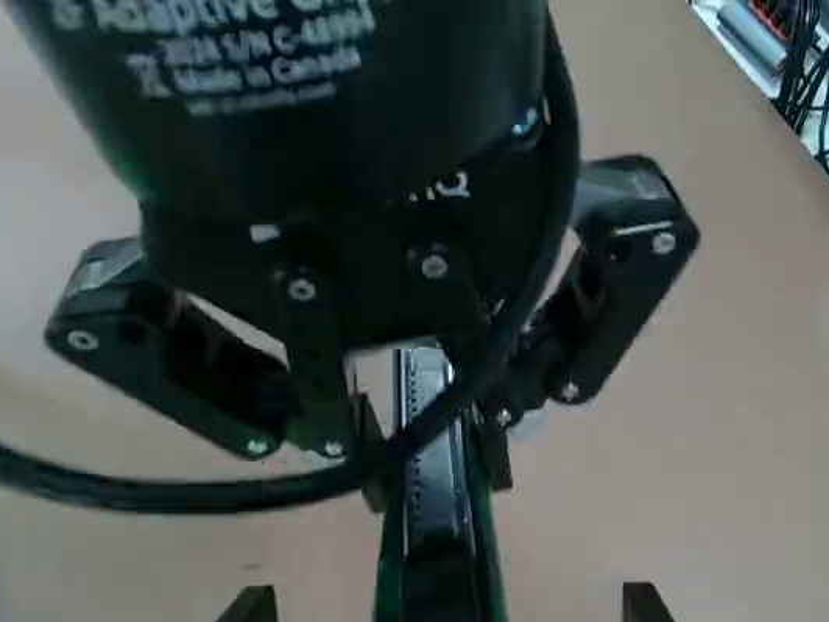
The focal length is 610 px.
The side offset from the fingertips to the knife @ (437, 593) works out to 0.3 cm left.
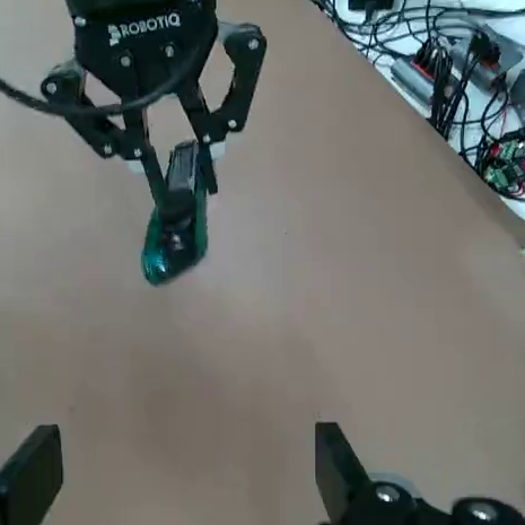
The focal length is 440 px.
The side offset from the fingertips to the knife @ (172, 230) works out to 1.9 cm left.
